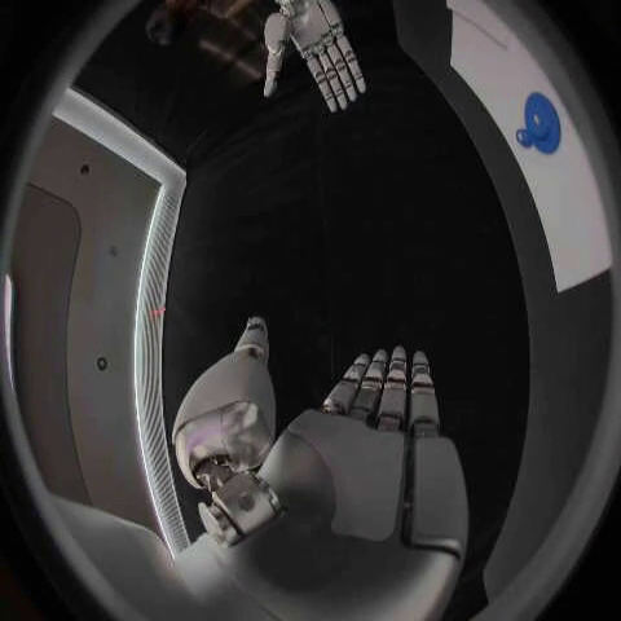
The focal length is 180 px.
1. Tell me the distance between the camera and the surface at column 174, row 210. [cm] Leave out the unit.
103.0
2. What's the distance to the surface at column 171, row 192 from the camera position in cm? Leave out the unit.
100.7
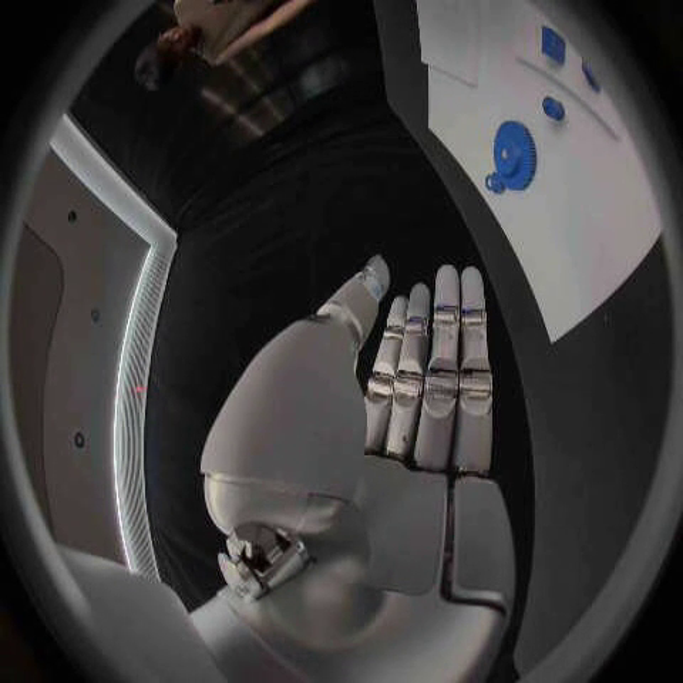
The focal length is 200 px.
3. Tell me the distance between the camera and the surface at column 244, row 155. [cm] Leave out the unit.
87.3
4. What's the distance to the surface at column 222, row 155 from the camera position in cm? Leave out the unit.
83.0
